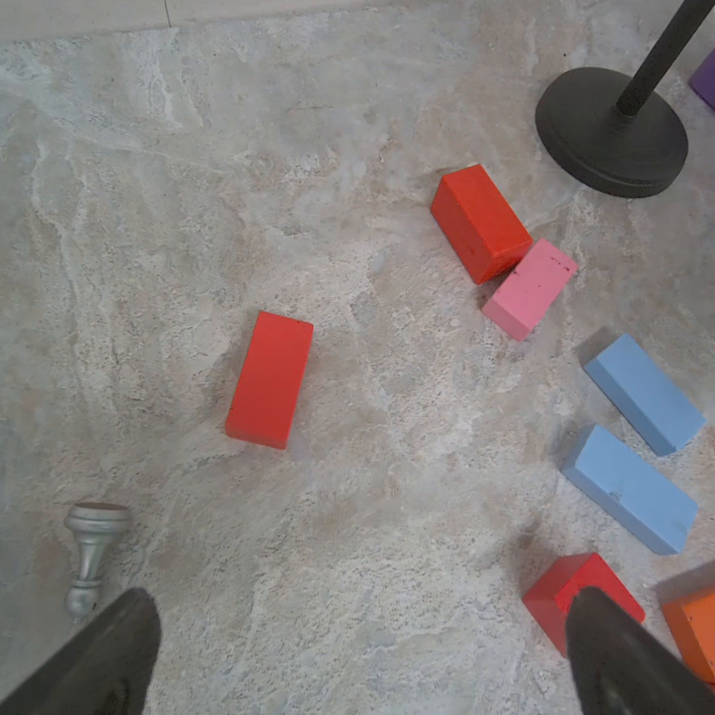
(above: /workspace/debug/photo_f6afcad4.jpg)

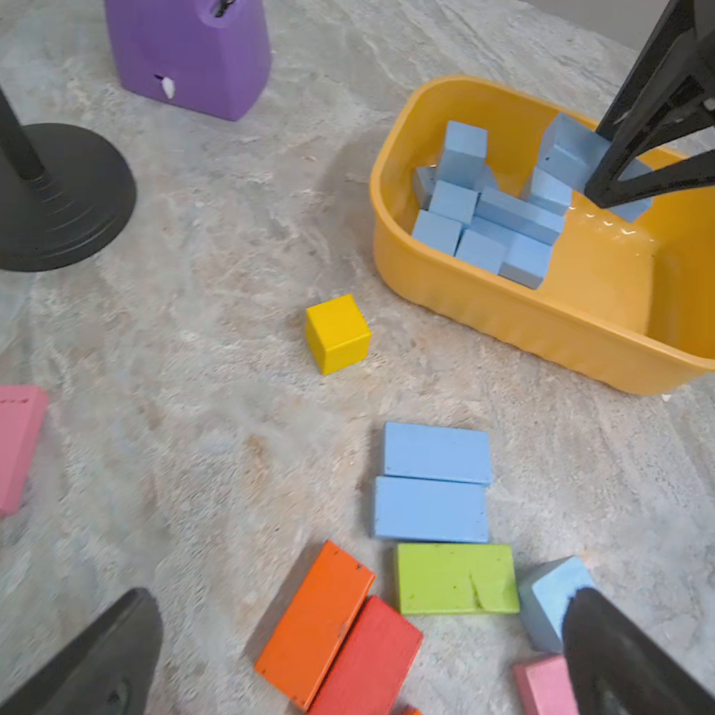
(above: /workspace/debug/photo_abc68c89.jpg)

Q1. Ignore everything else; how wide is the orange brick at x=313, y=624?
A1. 28 mm

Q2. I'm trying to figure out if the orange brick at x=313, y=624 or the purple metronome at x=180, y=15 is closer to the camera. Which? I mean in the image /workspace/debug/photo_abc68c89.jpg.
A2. The orange brick

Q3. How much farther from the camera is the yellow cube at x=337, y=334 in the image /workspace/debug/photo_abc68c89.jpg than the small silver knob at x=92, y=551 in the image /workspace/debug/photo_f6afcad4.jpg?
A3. 76 mm

